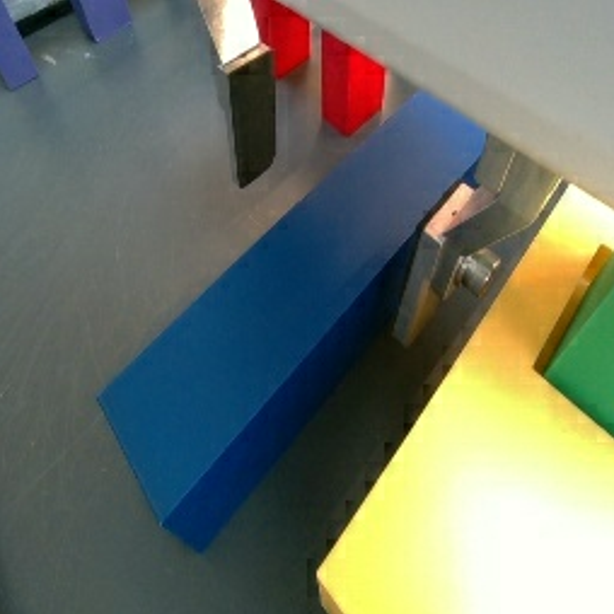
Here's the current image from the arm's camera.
From the lens, the surface at (494, 433) is about eight centimetres away.
Looking through the camera, the surface at (334, 155) is about twenty-one centimetres away.
Measured from the camera, the surface at (206, 97) is twenty-four centimetres away.
Taking depth into account, the surface at (494, 433) and the surface at (47, 148) are twenty-six centimetres apart.
